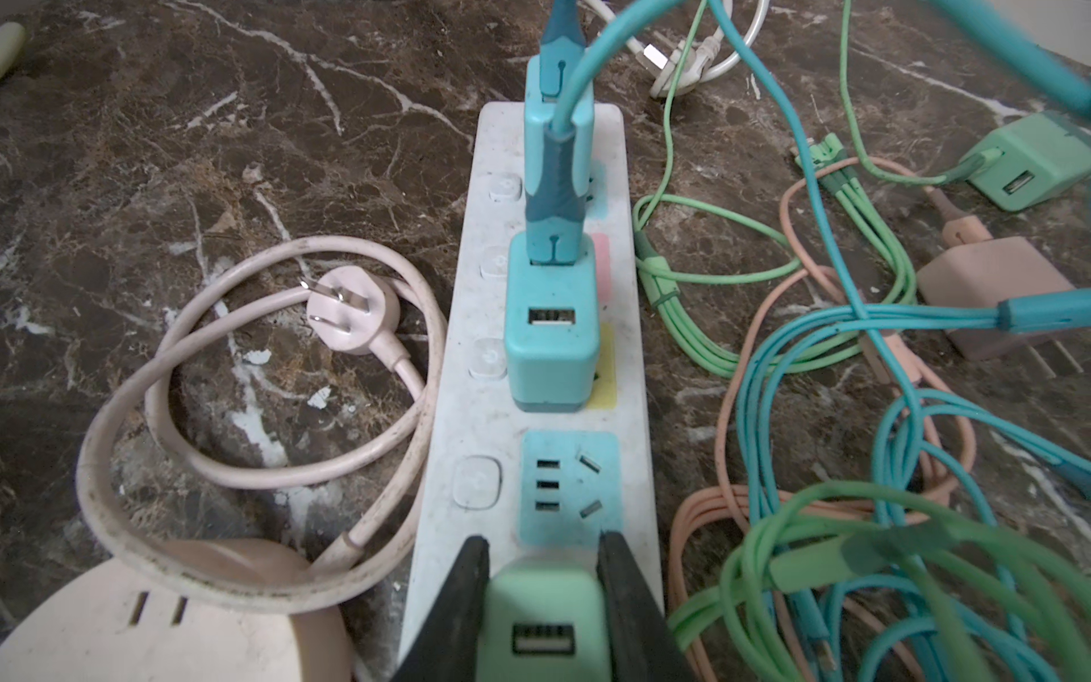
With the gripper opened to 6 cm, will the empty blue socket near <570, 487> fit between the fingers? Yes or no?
Yes
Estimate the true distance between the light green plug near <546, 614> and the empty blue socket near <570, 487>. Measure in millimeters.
Roughly 53 mm.
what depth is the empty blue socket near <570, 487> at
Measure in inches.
5.0 in, roughly.
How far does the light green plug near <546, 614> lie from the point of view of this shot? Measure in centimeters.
It's about 7.5 cm away.
